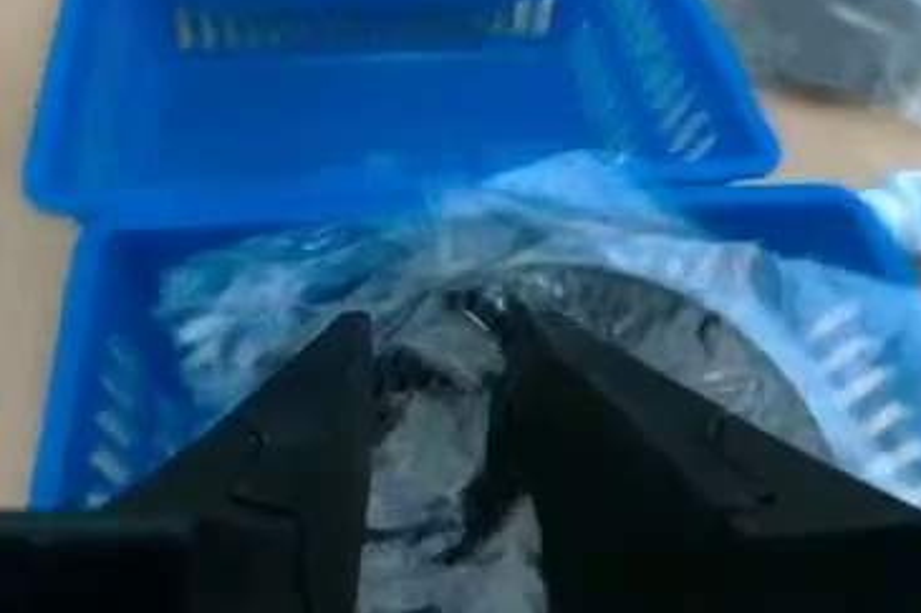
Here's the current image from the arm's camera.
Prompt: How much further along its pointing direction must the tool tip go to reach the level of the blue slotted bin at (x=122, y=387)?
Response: 29 mm

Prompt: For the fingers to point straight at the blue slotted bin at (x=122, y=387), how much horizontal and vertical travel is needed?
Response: 54 mm left, then 27 mm down

